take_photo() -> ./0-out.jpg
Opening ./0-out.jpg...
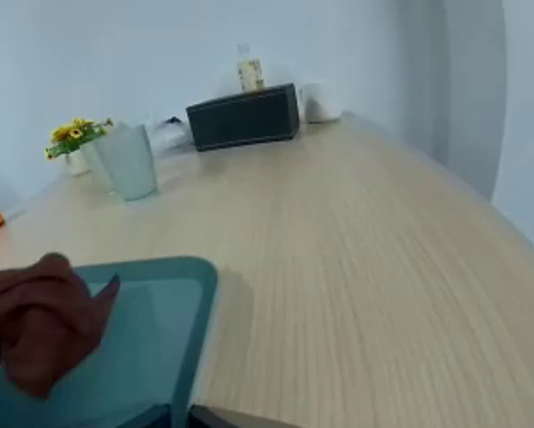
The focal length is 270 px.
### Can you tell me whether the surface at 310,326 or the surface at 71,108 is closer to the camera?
The surface at 310,326, by the look of it.

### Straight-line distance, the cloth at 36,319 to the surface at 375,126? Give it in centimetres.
I'd say 63.3 cm.

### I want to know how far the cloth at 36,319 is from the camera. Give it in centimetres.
About 9.9 cm.

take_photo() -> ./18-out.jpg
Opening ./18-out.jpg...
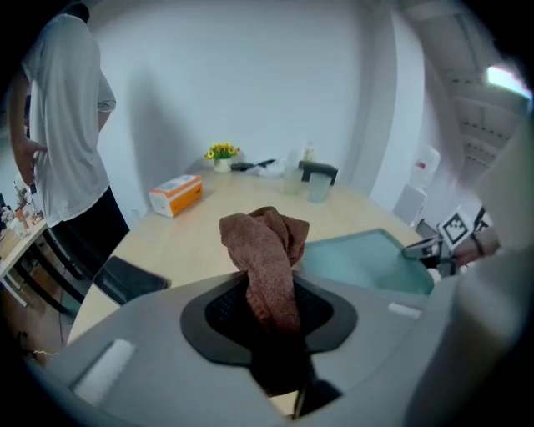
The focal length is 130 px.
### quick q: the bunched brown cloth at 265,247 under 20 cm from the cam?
yes

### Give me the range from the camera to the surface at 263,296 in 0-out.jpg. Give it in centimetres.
Roughly 15.8 cm from the viewpoint.

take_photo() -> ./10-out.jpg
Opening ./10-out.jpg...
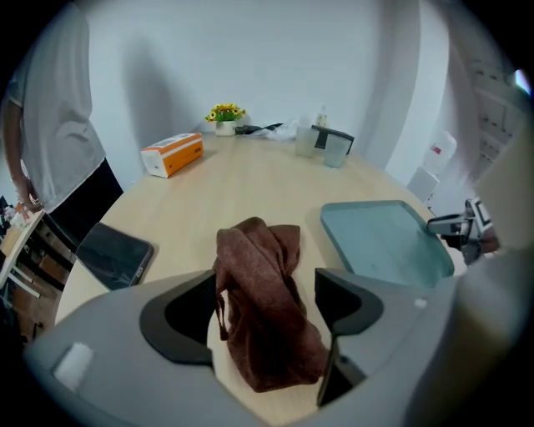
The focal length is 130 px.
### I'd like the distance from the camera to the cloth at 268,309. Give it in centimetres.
Looks like 9.0 cm.

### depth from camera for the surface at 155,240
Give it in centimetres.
The camera is 14.1 cm from the surface at 155,240.

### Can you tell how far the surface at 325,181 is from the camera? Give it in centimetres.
It's roughly 30.7 cm from the lens.

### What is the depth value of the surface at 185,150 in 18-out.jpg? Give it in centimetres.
Approximately 73.7 cm.

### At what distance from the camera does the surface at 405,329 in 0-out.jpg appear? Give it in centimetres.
About 12.8 cm.

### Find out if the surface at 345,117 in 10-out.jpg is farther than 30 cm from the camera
yes

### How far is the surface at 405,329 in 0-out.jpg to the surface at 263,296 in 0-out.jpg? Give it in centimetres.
Roughly 8.0 cm in a straight line.

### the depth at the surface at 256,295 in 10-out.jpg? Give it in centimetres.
9.6 cm or so.

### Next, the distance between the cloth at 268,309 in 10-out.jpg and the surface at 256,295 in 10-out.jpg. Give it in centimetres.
Estimated: 1.5 cm.

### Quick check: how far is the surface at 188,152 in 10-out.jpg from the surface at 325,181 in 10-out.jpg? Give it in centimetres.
38.1 cm

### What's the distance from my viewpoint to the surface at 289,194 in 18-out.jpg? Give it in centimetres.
The camera is 51.6 cm from the surface at 289,194 in 18-out.jpg.

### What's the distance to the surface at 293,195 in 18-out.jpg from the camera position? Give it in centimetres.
It's about 51.0 cm away.

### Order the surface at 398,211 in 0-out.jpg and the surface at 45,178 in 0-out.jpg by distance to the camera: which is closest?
The nearer one is the surface at 398,211 in 0-out.jpg.

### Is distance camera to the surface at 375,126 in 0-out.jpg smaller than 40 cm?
no

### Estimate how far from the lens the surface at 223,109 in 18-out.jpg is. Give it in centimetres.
Around 64.8 cm.

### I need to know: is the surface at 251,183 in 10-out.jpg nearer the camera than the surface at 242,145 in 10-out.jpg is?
yes

